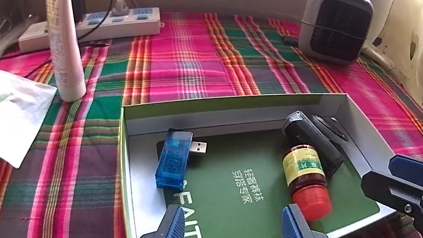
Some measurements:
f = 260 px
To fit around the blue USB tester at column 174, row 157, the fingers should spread 2.3 centimetres.
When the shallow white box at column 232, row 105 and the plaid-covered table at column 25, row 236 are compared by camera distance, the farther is the shallow white box.
